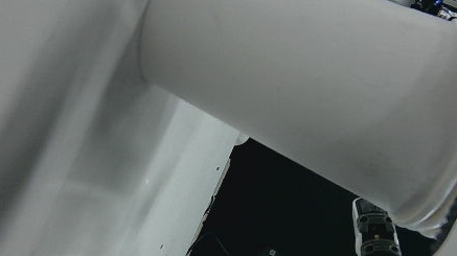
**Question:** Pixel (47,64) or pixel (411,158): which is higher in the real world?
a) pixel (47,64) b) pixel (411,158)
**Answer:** b

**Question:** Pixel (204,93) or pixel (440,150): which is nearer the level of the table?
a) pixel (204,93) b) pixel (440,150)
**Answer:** a

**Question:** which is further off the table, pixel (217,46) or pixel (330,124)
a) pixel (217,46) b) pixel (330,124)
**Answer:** b

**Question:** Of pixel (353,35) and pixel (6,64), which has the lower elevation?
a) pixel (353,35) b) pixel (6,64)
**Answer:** b

